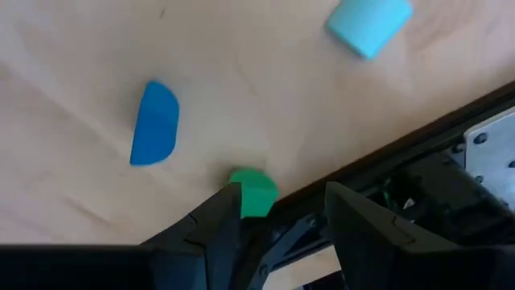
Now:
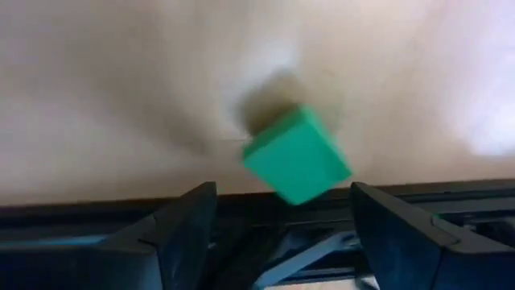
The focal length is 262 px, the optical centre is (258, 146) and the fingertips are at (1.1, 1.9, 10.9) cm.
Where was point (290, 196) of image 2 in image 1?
[261, 214]
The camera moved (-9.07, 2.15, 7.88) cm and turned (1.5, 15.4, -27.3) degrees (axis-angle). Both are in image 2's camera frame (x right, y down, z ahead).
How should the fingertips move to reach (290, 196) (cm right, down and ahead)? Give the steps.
Match in image 1: (261, 214)
Lens distortion: small
Corrected for the turn = (261, 214) rotated by (-1.5, -15.4, 27.3) degrees = (156, 201)
Disparity in x = 156 - 290 = -134 px
Pixels from centre = 156 - 258 = -102 px
Depth = (focal length · move right - pixels from centre · move ahead) / disparity = (262 · (-9.07) - (-102) · 7.88) / (-134) = (-2376.34 - (-803.76)) / (-134) = -1572.58 / (-134) = 11.7 cm
Right of the camera = (x - centre x) · depth / focal length = (290 - 258) · 11.7 / 262 = 1.4 cm
Down from the camera = (y - centre y) · depth / focal length = (196 - 146) · 11.7 / 262 = 2.2 cm
From the fingertips = (right, down, depth) - fingertips = (1.4, 2.2, 11.7) - (1.1, 1.9, 10.9) = (0.3, 0.3, 0.8) cm
Between the fingers? maybe
